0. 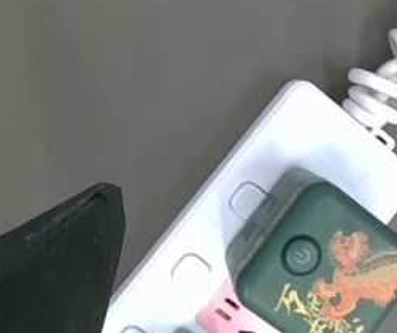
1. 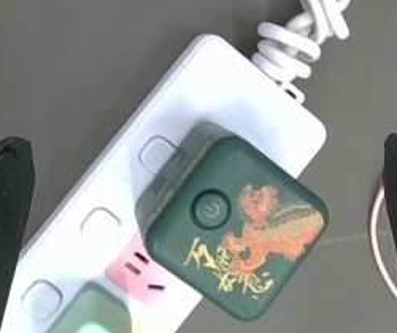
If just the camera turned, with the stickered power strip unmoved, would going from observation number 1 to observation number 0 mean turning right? No
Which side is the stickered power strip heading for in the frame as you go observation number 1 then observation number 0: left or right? Right
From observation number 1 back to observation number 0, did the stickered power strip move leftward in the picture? No
